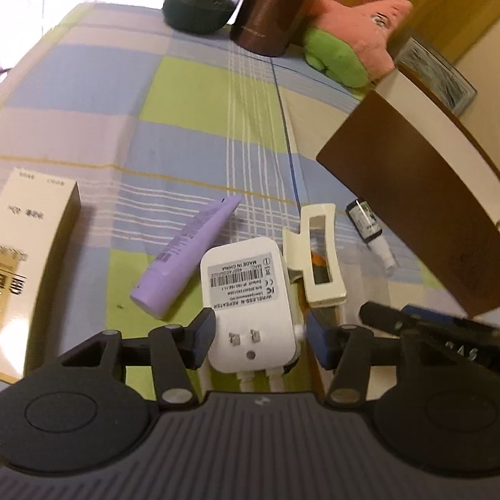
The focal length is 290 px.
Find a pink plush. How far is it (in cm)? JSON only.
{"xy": [350, 42], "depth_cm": 38.5}
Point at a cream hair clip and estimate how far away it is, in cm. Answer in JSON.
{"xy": [317, 255], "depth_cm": 23.7}
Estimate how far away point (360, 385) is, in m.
0.063
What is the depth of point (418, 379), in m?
0.060
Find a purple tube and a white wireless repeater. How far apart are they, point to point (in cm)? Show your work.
Purple tube: at (189, 252), depth ≈ 19.3 cm
White wireless repeater: at (248, 292), depth ≈ 18.0 cm
Difference in the image plane ≈ 4.8 cm
Depth difference = 19.3 - 18.0 = 1.3 cm
Straight-line distance = sqrt(difference in the image plane^2 + depth difference^2) = sqrt(4.8^2 + 1.3^2) = 5.0 cm
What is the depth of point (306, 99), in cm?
39.9
